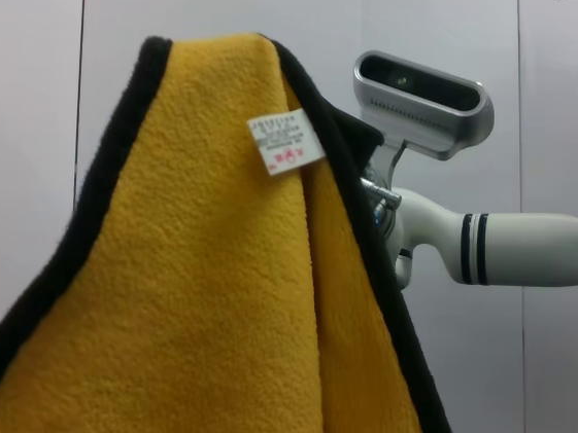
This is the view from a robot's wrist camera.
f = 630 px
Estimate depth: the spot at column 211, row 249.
That's 9.5 centimeters.
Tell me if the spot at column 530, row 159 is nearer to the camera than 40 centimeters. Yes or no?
no
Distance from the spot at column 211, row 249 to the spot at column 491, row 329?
About 81.9 centimeters, straight-line.
